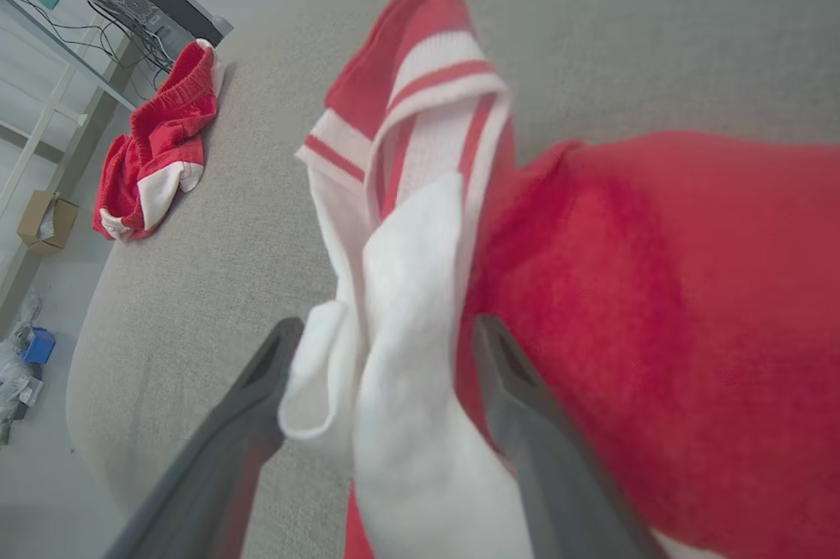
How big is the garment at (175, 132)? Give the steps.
Actual size ≈ 17.3 cm
Edge pixels: (106, 236), (220, 65)
Size in the image = √((220 - 106)² + (236 - 65)²) = 206 px
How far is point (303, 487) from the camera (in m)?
0.167
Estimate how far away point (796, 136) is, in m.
0.098
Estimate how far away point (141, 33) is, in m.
1.146
